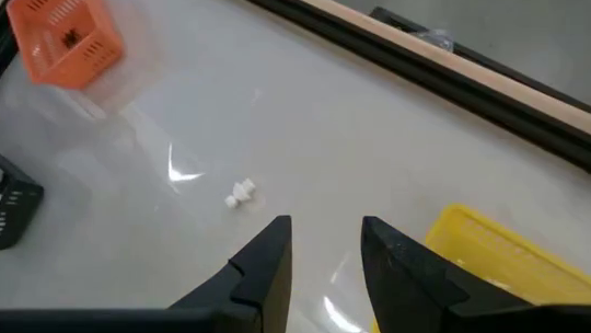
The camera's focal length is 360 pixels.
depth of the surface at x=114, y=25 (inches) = 19
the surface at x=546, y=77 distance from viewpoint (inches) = 42
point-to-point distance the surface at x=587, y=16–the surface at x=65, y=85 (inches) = 54
